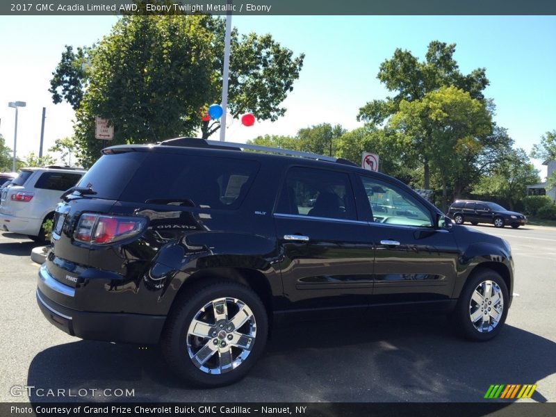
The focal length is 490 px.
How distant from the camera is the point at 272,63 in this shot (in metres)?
27.5

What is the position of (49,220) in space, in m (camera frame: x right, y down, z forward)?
(-4.62, 0.25, 9.88)

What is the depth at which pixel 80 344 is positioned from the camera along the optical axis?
457cm

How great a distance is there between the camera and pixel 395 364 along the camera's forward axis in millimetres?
4434

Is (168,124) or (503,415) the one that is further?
(168,124)

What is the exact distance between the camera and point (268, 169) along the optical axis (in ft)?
13.7

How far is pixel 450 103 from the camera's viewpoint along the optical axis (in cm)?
3994

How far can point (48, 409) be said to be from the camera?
325 centimetres

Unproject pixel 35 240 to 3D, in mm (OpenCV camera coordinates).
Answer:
(-5889, 784, 11828)

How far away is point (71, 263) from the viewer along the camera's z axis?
360cm

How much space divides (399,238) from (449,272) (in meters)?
0.77

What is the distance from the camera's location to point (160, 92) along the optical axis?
12.2 m

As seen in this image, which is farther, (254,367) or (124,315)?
(254,367)

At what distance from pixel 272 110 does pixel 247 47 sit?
3691 mm

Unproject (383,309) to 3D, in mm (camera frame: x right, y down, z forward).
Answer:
(999, 953, 4598)

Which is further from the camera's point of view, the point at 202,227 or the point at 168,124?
the point at 168,124

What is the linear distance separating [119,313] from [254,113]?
25.0 meters

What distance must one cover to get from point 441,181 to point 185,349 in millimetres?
52691

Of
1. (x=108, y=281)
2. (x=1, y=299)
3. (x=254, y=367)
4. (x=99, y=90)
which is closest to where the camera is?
(x=108, y=281)

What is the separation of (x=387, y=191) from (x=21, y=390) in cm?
356

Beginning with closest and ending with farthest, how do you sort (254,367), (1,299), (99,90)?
(254,367)
(1,299)
(99,90)

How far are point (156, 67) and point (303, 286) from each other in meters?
9.84

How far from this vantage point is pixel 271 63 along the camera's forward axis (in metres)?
27.5
